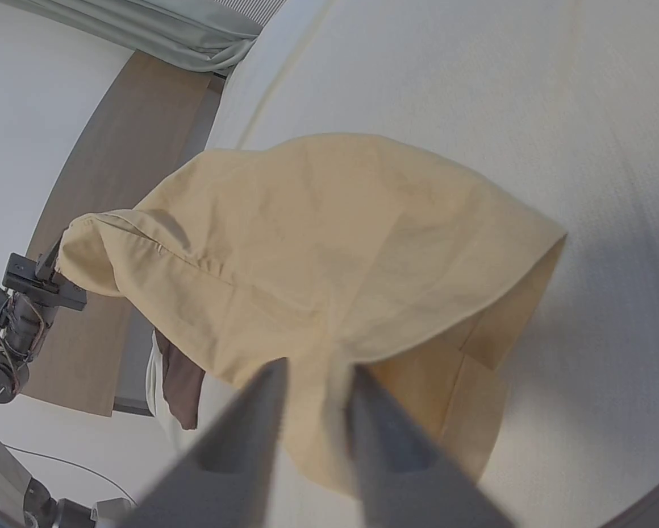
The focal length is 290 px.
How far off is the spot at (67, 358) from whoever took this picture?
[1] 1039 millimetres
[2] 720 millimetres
[2] 720 millimetres
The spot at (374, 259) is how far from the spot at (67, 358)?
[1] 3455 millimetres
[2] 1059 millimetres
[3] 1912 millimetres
[2] 1059 millimetres
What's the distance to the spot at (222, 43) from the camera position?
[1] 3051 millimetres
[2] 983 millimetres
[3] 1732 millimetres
[2] 983 millimetres
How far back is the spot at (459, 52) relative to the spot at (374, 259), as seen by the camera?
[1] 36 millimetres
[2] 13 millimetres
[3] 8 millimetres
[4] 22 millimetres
[1] 36 millimetres
